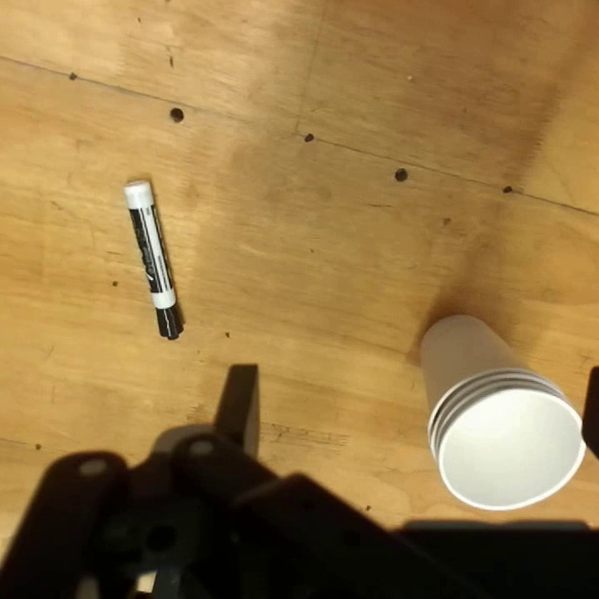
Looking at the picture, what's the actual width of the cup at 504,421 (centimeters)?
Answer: Around 8.1 cm.
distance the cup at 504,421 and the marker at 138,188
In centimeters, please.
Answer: Around 27.8 cm.
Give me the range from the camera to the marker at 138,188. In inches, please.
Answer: Around 16.2 in.
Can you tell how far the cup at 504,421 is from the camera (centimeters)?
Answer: Around 36.1 cm.
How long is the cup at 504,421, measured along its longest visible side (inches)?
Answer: Around 5.0 in.
